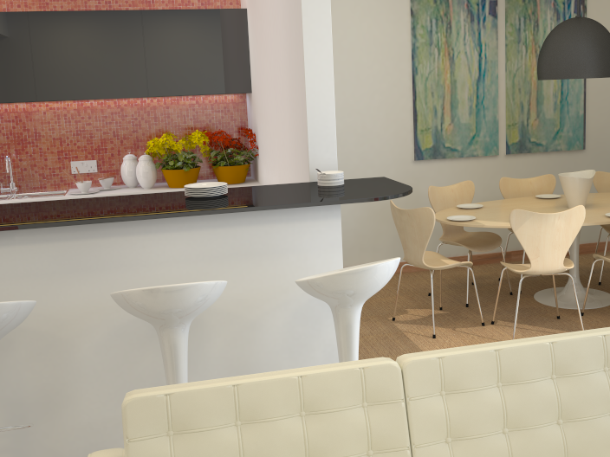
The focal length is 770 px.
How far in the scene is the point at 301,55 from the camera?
4092 millimetres

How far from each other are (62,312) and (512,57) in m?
4.95

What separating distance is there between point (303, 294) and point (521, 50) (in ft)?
14.1

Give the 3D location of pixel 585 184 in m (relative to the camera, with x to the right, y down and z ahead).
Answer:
(2.11, -0.33, 5.66)

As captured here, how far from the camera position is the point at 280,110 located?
4.90 m

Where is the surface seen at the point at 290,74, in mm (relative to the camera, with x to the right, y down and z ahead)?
(-82, -895, 4457)

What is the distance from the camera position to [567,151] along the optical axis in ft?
23.5

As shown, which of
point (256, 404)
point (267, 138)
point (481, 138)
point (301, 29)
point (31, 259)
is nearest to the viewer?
point (256, 404)

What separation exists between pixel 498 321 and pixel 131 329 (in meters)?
2.96

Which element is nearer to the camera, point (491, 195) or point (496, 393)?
point (496, 393)

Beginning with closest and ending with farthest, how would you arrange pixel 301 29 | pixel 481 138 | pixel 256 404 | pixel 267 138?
pixel 256 404
pixel 301 29
pixel 267 138
pixel 481 138

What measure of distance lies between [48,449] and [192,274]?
100cm

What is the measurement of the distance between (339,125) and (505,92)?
160 centimetres

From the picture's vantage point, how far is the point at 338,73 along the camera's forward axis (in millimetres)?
6608

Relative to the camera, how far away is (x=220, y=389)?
6.99 feet

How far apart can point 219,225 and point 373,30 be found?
3691mm

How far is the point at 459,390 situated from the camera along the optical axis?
225 cm

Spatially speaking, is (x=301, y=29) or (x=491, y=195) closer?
(x=301, y=29)

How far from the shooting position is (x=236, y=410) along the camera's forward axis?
213cm

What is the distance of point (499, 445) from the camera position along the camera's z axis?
2.25 meters

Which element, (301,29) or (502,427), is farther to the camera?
(301,29)

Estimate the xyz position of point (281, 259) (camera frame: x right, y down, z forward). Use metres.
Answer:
(-0.11, 0.14, 3.56)

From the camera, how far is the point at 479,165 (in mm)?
7019
